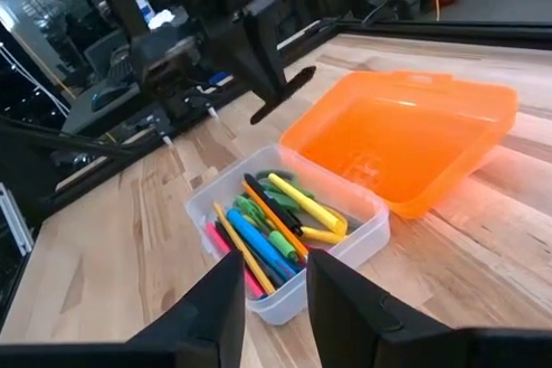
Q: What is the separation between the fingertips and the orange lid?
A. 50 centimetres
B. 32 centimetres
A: B
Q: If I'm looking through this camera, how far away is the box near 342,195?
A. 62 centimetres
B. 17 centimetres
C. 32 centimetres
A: C
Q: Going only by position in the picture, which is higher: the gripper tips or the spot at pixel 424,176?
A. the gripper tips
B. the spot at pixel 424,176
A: B
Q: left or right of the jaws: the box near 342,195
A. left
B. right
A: B
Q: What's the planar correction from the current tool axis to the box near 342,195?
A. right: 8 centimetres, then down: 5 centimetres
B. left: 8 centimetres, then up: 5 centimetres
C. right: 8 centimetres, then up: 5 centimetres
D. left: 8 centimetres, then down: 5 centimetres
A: A
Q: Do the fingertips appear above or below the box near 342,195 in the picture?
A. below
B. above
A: A
